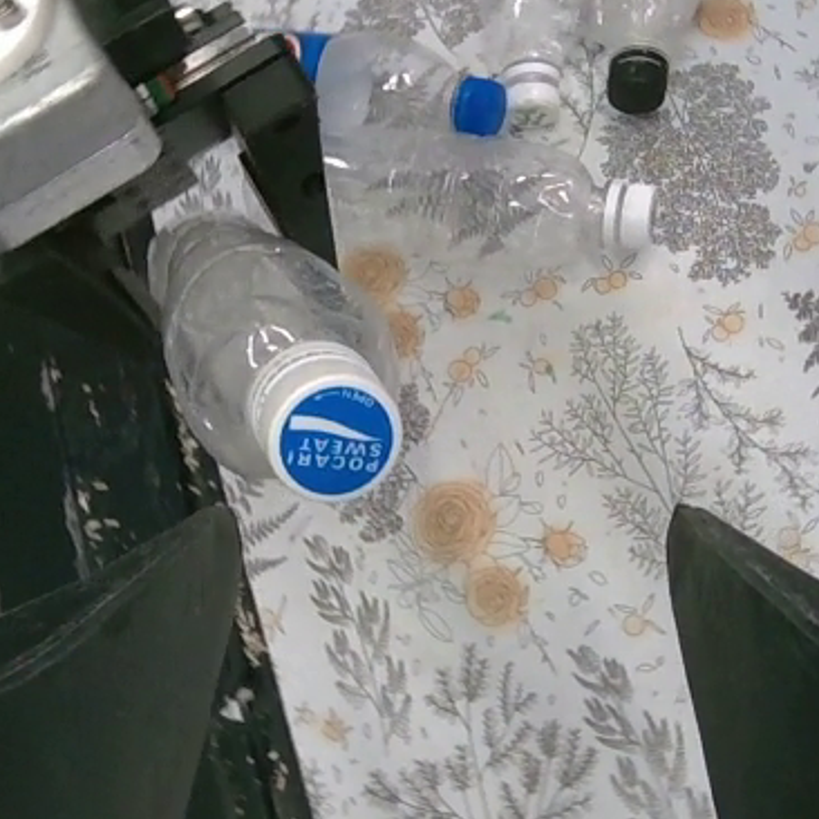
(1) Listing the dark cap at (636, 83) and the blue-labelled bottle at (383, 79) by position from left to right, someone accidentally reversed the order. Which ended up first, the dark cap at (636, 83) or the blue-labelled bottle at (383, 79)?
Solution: The dark cap
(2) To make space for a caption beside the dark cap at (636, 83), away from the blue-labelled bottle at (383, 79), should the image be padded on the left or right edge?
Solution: Right
